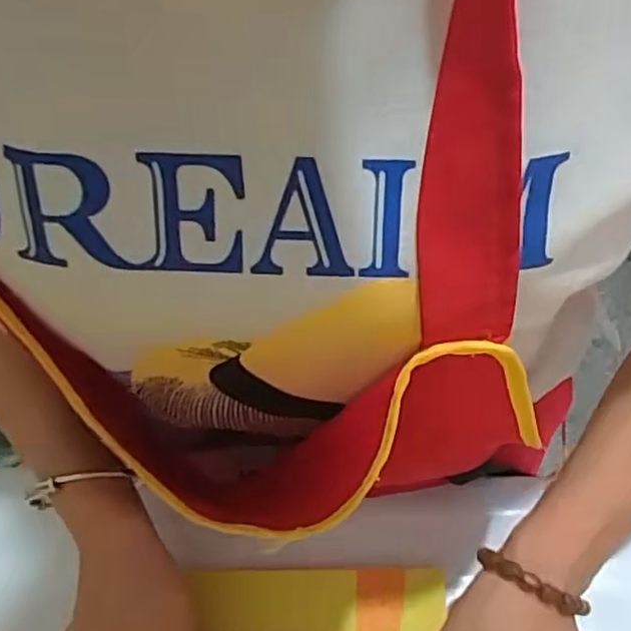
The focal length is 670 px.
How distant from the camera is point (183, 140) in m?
0.169

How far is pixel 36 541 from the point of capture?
15.99 inches

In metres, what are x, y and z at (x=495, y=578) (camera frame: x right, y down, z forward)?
(0.081, 0.119, 0.279)

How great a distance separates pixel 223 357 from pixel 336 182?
0.062m

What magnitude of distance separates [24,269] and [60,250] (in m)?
0.017

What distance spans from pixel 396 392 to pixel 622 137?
88mm

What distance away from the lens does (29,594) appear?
1.282 feet

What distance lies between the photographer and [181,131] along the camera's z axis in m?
0.168

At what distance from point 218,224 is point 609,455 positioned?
0.208 meters

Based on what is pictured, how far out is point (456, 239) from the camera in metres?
0.165

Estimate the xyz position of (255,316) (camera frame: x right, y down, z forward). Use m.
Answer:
(-0.015, 0.002, 0.186)

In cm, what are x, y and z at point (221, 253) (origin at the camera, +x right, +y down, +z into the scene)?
(-2.3, -1.4, 17.7)

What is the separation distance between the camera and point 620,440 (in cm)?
28.3

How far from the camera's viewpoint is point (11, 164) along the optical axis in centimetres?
17.1

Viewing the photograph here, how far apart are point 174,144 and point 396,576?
0.906 ft

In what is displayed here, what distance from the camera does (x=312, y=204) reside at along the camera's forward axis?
0.566 feet

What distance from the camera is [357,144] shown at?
16.7 cm
